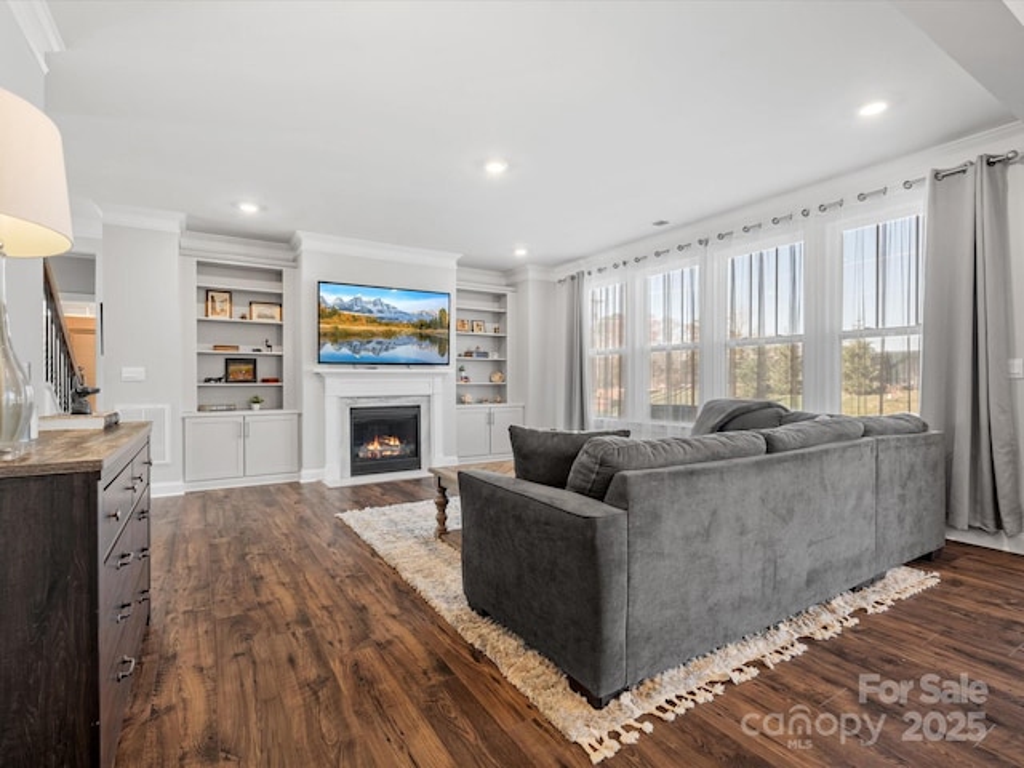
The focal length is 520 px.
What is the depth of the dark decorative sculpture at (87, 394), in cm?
207.4
